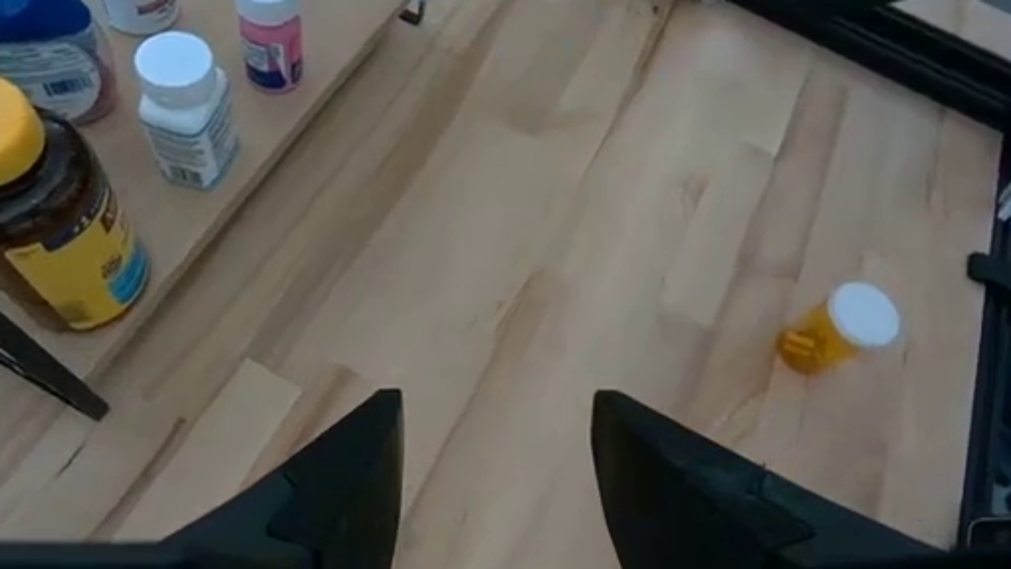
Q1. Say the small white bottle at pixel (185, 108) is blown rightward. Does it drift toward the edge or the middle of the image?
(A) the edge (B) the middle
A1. (B) the middle

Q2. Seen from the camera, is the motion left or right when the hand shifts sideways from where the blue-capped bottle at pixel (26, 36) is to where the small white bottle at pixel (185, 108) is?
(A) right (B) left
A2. (A) right

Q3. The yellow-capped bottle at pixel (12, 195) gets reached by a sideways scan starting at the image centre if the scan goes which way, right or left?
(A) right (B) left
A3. (B) left

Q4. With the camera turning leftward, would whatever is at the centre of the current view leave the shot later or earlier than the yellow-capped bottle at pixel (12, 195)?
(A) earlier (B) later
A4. (A) earlier

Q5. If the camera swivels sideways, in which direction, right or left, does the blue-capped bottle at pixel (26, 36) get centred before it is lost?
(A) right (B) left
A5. (B) left

